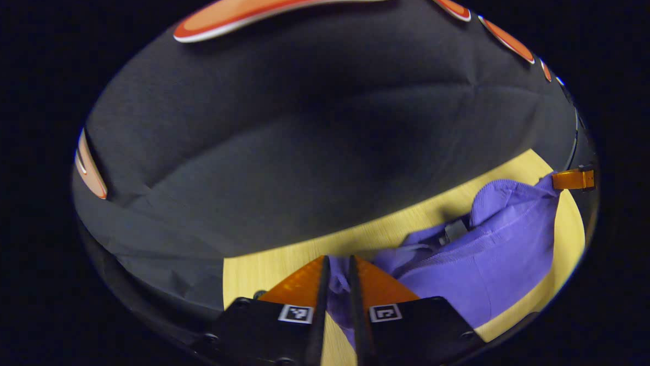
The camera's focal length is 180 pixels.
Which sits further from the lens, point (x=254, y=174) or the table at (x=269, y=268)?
table at (x=269, y=268)
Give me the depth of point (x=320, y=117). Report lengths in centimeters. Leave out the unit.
14.6
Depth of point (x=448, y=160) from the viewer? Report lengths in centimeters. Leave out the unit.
23.7
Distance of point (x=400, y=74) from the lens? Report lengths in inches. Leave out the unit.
4.6
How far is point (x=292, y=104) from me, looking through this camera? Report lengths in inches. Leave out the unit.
5.1
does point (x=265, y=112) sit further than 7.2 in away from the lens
nope
